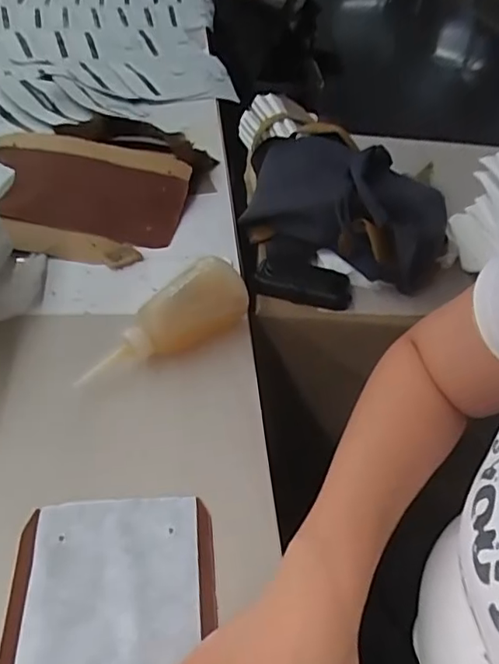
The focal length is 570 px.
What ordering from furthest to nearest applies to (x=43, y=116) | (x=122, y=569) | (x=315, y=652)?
(x=43, y=116) > (x=122, y=569) > (x=315, y=652)

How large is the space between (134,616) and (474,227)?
1.873ft

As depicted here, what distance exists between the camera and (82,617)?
35.3cm

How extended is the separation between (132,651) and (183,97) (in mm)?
887

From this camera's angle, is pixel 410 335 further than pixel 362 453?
Yes

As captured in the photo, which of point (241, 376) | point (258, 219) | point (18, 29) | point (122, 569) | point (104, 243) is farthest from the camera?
point (18, 29)

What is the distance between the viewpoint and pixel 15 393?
18.26 inches

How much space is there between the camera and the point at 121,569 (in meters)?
0.38

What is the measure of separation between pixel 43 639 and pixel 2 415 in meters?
0.18

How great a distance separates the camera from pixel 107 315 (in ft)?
1.82

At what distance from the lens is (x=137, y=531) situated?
1.303ft

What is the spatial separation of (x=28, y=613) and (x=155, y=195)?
0.52 metres

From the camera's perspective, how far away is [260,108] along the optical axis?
0.87 m

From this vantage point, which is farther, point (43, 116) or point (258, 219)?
point (43, 116)

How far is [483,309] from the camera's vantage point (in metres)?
0.35

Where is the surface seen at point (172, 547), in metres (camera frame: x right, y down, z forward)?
(-0.053, 0.149, 0.393)

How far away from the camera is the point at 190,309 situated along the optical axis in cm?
50.6

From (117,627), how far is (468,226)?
58.7 centimetres

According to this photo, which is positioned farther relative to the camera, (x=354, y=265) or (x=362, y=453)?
(x=354, y=265)

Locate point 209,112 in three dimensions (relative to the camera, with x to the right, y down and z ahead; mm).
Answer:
(-72, -394, 1018)

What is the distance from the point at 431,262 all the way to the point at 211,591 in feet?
1.36

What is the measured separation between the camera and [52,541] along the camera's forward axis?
15.37 inches

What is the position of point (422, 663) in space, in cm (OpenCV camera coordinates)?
(11.5, 22.0, 37.3)
